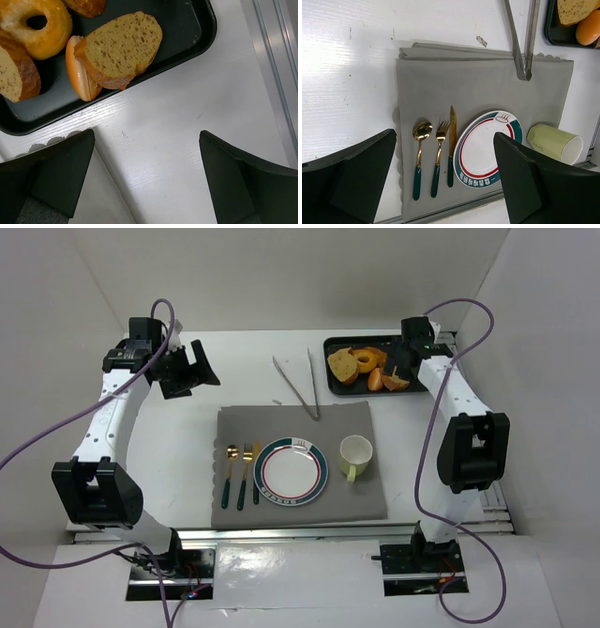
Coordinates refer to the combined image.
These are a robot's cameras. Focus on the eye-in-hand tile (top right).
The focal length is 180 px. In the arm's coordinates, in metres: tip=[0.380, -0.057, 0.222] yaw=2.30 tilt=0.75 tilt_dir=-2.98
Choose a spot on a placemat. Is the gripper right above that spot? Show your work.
Placemat: at (445, 140)
Going straight down, the gripper lands at: (398, 96)
Gap right in the image ≈ 0.093 m
Gap up in the image ≈ -0.105 m
Image right, in the arm's axes = (cos(yaw), sin(yaw)) = (cos(2.30), sin(2.30)) = (-0.666, 0.746)
Image up, in the arm's axes = (-sin(yaw), cos(yaw)) = (-0.746, -0.666)
Move = gap right × image right + gap up × image up = 0.093 × (-0.666, 0.746) + (-0.105) × (-0.746, -0.666) = (0.016, 0.139) m
Target = tip + move = (0.380, -0.057) + (0.016, 0.139) = (0.396, 0.082) m
Distance to move = √(0.016² + 0.139²) = 0.140 m
Lined up (within 0.02 m)? 0.140 ≥ 0.02, so no
